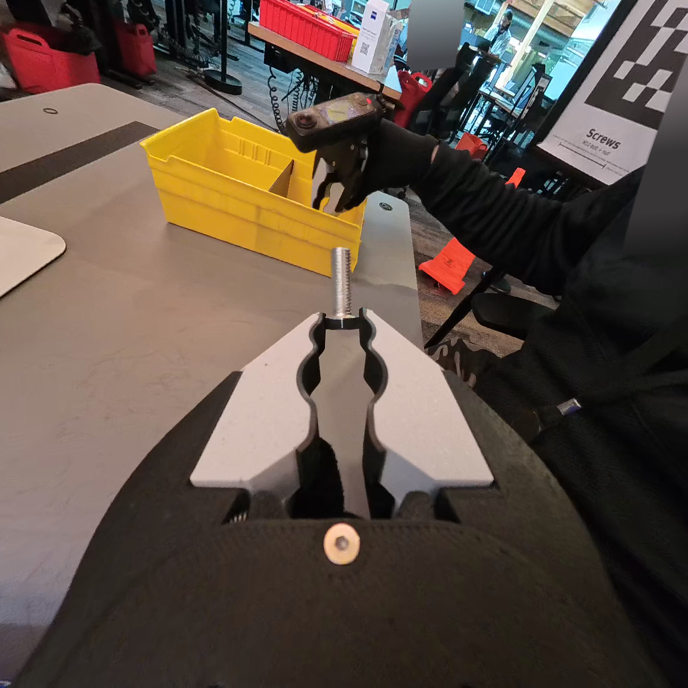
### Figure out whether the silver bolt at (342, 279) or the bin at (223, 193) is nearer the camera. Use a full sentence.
Depth-wise, of the bin at (223, 193) and the silver bolt at (342, 279), the nearer is the silver bolt.

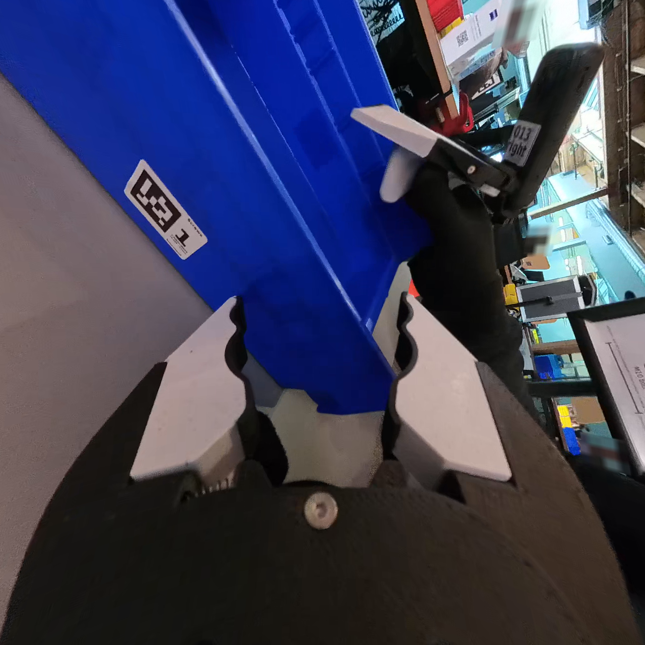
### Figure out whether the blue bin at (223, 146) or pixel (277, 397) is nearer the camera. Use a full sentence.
Depth-wise, of pixel (277, 397) and the blue bin at (223, 146), the nearer is the blue bin at (223, 146).

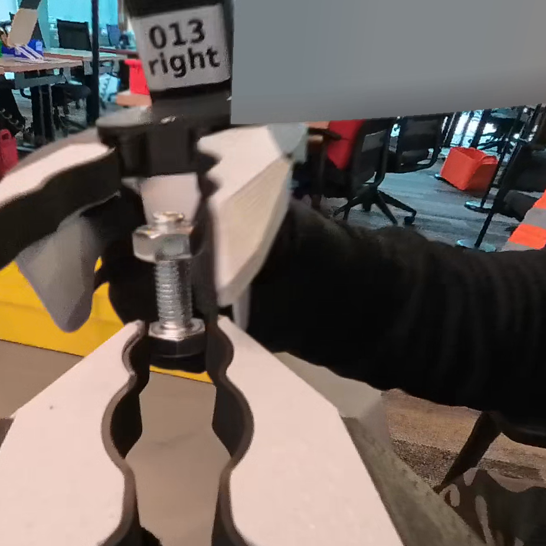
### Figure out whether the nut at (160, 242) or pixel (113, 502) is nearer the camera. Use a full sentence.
Depth-wise, of pixel (113, 502) and the nut at (160, 242), the nearer is pixel (113, 502).

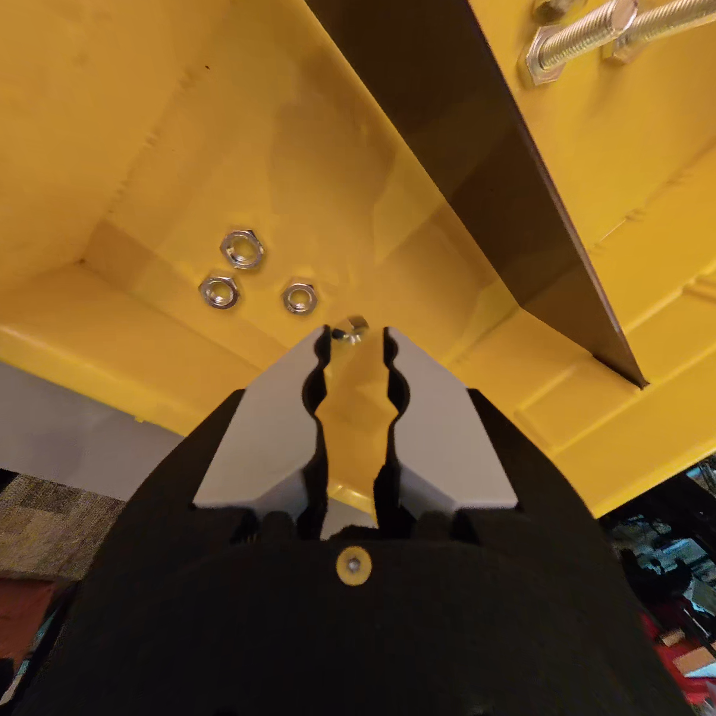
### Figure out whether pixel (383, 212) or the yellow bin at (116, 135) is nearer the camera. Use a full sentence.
Depth-wise, of the yellow bin at (116, 135) and pixel (383, 212), the nearer is the yellow bin at (116, 135).

